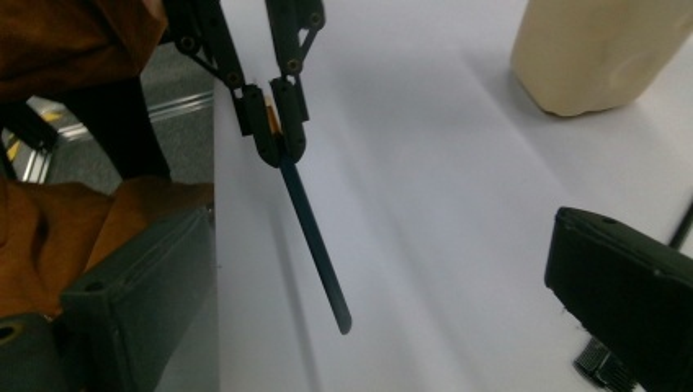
* **pixel [572, 236] distance from lens (centimeters):** 8.1
* **depth to pixel [335, 268] (centimeters):** 22.7
* **pixel [376, 232] depth from viewpoint (centimeters):** 23.8
* **line length pixel [430, 213] to pixel [433, 252] (centimeters):** 2.9
* **pixel [430, 213] distance to camera (centimeters):** 24.3
* **pixel [659, 356] depth (centimeters):** 6.5
